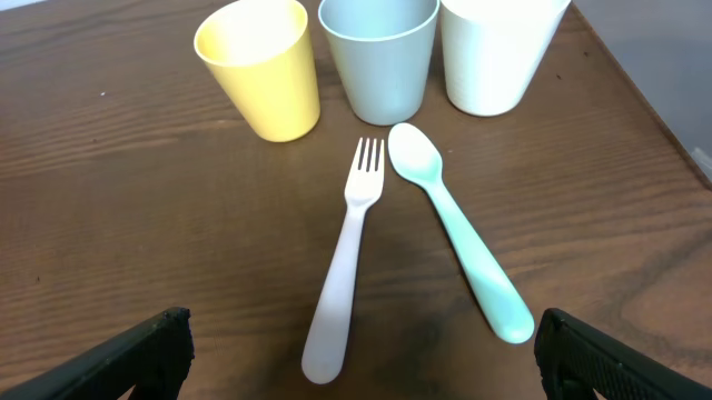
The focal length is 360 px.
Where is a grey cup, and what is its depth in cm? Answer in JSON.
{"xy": [396, 56], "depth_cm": 22.2}
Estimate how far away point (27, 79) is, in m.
0.392
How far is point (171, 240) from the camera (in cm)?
25.1
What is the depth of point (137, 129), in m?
0.321
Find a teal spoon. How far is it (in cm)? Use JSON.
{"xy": [416, 159], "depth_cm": 25.3}
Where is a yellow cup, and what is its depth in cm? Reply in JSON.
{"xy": [253, 43], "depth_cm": 26.8}
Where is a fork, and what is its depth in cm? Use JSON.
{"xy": [325, 348], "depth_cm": 19.5}
